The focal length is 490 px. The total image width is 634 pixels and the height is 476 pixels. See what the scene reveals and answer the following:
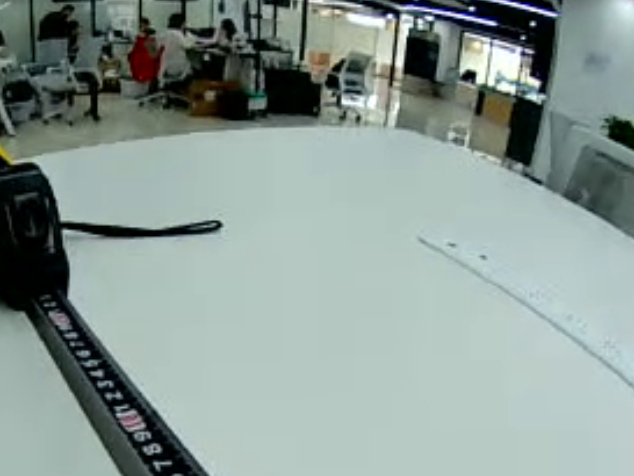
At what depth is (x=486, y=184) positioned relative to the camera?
0.802 meters

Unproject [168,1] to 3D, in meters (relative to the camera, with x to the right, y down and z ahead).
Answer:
(-1.621, -3.193, 5.745)

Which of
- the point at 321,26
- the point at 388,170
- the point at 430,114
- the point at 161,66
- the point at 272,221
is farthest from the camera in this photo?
the point at 321,26

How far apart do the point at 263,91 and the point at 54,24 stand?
2574 mm

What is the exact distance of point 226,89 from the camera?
15.646 ft

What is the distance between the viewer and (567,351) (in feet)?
1.171

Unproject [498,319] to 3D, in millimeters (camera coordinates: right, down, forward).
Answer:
(148, 55, 376)

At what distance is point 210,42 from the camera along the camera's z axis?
17.024 feet

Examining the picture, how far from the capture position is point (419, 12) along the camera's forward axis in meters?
6.436

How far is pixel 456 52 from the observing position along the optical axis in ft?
20.491

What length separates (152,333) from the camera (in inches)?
10.76

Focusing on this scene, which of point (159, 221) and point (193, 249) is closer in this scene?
point (193, 249)

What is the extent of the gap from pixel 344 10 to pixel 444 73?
151.8 centimetres

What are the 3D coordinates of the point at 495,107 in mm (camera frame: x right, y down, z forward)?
(2284, -1696, 5747)

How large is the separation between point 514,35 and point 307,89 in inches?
127.27

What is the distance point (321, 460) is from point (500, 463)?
0.102 m

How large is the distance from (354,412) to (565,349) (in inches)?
8.63

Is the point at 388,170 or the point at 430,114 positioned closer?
the point at 388,170

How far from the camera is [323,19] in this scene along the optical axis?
19.864 feet

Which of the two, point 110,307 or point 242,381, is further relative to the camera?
point 110,307

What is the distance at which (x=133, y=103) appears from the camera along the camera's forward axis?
17.005 ft

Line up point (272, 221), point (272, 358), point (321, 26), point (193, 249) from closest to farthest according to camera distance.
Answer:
point (272, 358) < point (193, 249) < point (272, 221) < point (321, 26)

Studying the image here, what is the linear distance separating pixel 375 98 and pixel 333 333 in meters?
6.046
